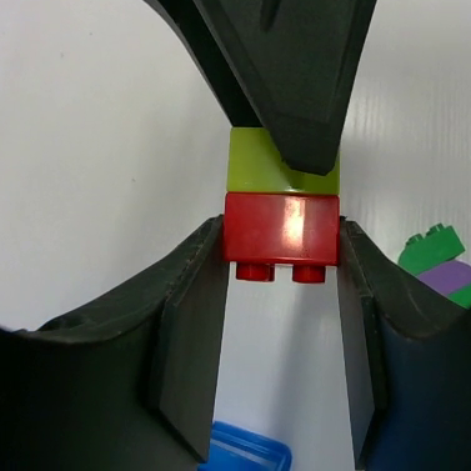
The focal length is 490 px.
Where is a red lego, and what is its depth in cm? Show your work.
Pixel: (270, 228)
Edges: (223, 236), (337, 239)
Apparent size = √((337 - 223)² + (239 - 236)²) = 114 px
True size ≈ 3.1 cm
Depth = focal length · true size / apparent size = 490 · 3.1 / 114 = 13.3 cm
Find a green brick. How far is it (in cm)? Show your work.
Pixel: (426, 251)
Edges: (421, 235), (435, 265)
Apparent size = √((435 - 421)² + (265 - 235)²) = 33 px
True size ≈ 2.1 cm
Depth = focal length · true size / apparent size = 490 · 2.1 / 33 = 31.2 cm
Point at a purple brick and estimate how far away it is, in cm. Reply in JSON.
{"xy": [447, 276], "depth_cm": 31.2}
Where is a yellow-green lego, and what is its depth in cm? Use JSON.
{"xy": [256, 170], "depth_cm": 13.6}
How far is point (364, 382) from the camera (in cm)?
8.3
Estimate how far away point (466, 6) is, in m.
0.409
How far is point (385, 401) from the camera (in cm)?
6.4
